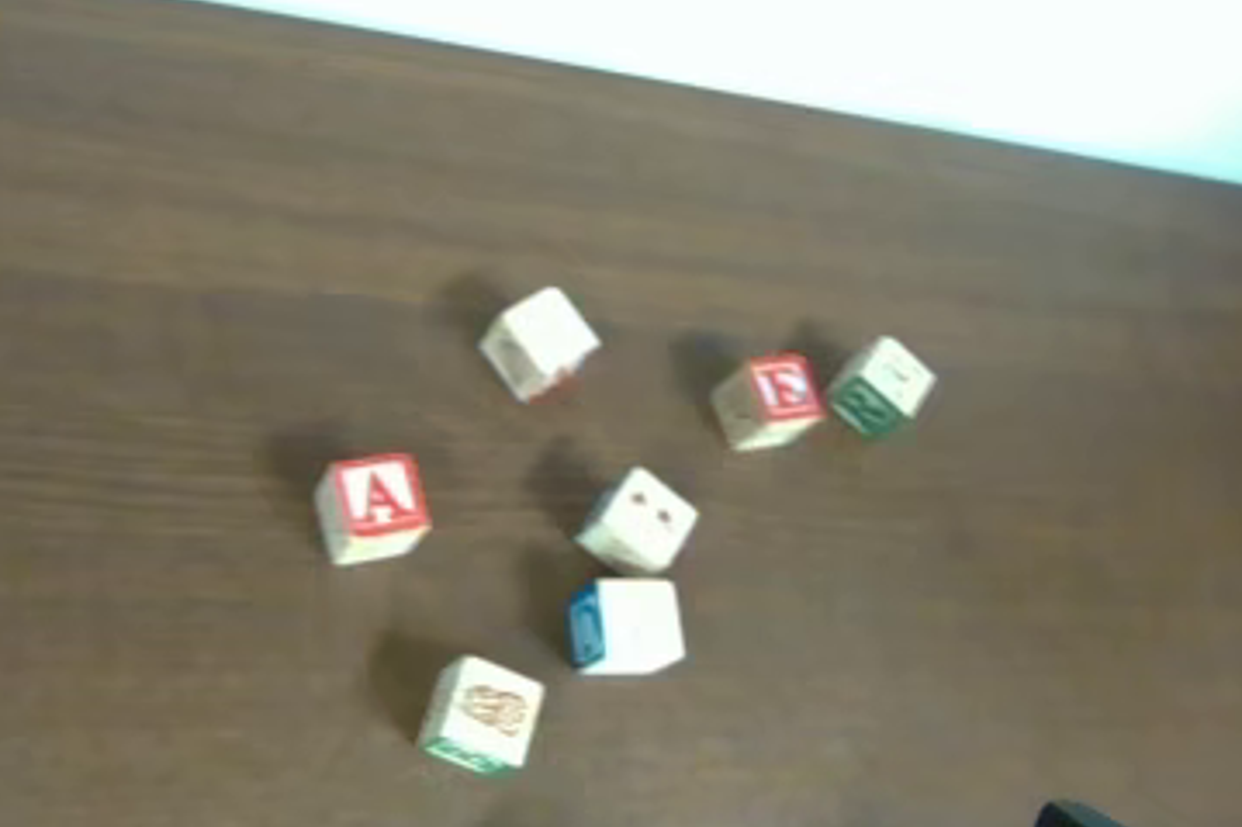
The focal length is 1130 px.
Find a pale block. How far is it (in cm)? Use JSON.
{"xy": [486, 704], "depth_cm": 38.9}
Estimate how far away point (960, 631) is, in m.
0.507
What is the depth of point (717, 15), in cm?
54.7
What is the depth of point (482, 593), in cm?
44.0
